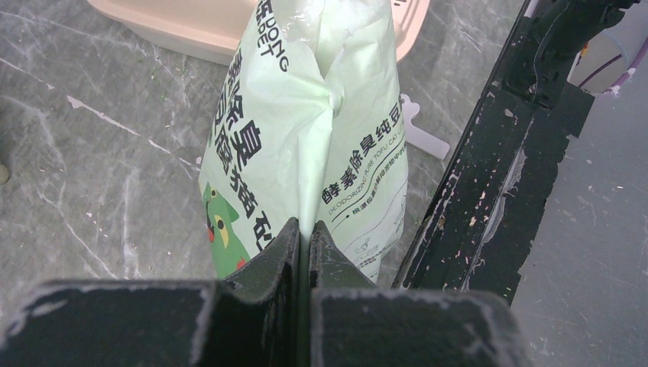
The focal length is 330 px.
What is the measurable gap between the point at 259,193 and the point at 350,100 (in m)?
0.069

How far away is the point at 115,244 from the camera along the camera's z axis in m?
0.348

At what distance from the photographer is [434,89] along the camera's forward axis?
1.348ft

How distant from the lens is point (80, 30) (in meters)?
0.403

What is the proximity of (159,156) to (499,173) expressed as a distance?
0.395m

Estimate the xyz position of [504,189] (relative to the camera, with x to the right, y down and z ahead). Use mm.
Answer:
(212, 4, 383)

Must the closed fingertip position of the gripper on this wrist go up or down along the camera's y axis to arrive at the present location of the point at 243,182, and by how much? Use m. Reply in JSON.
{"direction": "up", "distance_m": 0.019}

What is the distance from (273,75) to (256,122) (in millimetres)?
26

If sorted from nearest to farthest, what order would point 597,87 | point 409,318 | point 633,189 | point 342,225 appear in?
point 409,318 < point 342,225 < point 633,189 < point 597,87

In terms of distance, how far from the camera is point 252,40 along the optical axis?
0.579 feet

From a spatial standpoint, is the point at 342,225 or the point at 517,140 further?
the point at 517,140

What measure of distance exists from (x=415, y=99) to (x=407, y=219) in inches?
5.86

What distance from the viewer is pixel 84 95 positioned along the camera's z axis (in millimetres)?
384

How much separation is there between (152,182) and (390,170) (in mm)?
278

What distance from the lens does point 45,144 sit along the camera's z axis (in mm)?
369

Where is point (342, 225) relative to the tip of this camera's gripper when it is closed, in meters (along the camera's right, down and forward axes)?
(0.018, 0.006, 0.050)

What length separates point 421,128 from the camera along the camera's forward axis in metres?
0.398

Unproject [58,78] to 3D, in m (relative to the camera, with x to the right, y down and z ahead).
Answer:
(-0.315, -0.127, 0.387)

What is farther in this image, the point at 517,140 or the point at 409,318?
the point at 517,140

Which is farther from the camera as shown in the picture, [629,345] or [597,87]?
[597,87]

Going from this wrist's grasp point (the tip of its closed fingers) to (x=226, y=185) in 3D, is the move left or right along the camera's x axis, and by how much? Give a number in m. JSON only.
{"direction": "left", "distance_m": 0.055}

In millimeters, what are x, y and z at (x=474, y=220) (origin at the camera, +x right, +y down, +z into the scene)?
(173, 40, 375)

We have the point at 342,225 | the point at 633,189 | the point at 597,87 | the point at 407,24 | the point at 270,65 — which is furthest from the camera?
the point at 597,87

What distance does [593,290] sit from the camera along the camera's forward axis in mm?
362

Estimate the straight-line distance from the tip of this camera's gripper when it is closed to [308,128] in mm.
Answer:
43

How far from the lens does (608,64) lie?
0.429 metres

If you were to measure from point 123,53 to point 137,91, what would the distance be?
5.7cm
